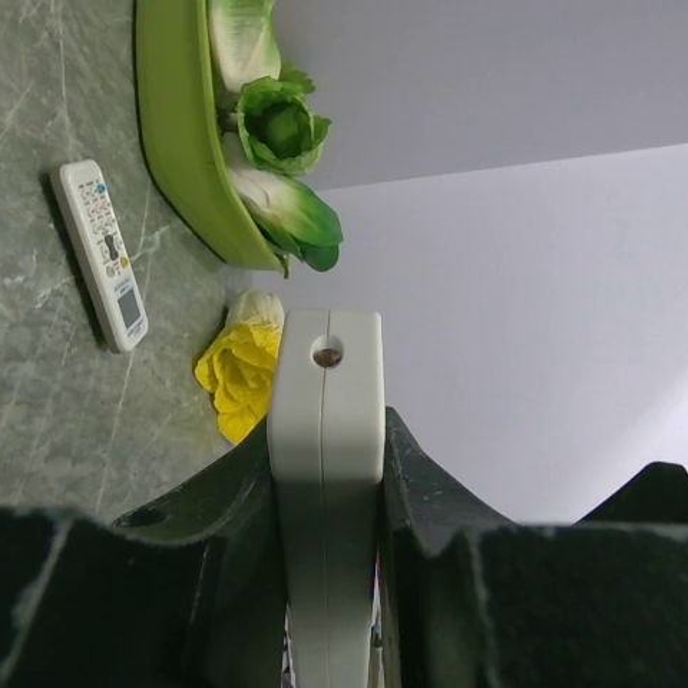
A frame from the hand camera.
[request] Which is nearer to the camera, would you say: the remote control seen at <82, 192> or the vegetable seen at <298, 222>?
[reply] The remote control
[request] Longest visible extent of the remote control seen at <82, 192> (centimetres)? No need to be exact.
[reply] About 13 cm
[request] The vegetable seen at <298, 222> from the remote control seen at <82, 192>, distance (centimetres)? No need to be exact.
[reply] About 30 cm
